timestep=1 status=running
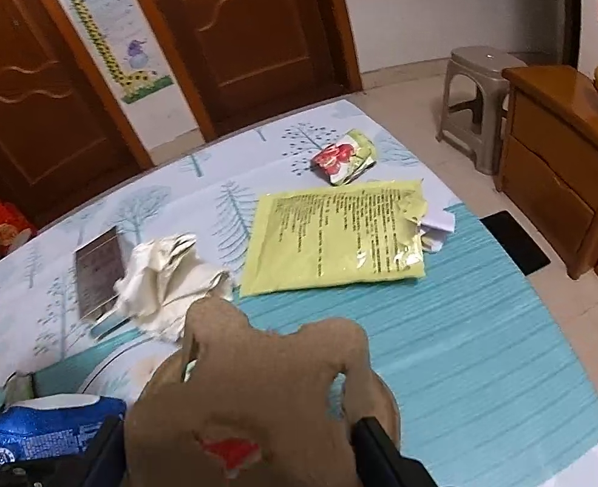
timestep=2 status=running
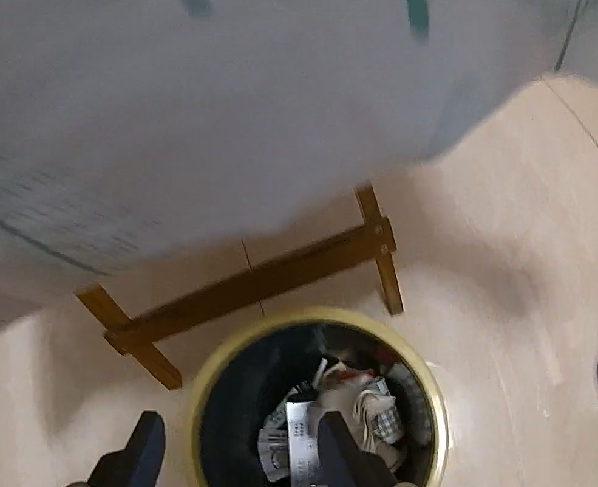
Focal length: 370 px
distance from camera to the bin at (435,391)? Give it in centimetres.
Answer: 26.6 cm
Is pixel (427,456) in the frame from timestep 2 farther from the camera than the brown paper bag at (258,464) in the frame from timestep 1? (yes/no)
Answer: yes
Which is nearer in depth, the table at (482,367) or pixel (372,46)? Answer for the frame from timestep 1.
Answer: the table at (482,367)
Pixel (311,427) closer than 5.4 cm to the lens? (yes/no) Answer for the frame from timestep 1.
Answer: no
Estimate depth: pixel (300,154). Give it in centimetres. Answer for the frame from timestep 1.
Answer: 41.2 cm
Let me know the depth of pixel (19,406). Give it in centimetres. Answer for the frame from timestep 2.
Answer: 63.2 cm
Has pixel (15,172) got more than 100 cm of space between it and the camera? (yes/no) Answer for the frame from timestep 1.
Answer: yes
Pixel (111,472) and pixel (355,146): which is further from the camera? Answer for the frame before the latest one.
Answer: pixel (355,146)
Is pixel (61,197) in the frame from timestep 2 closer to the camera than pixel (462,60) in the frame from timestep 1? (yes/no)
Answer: yes
